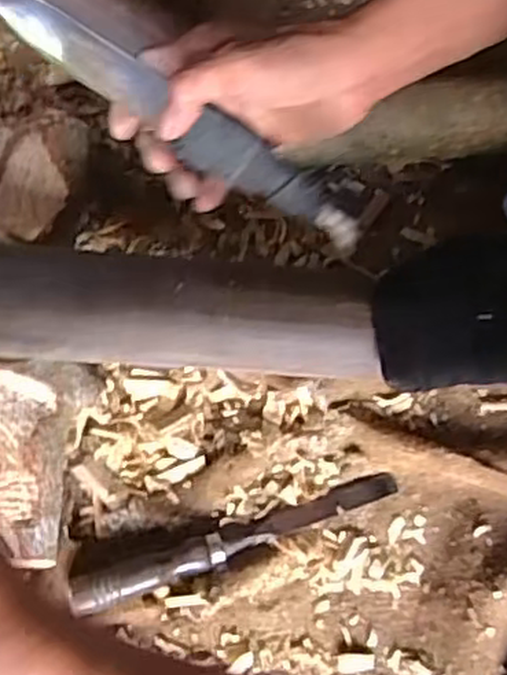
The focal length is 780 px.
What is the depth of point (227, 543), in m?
0.54
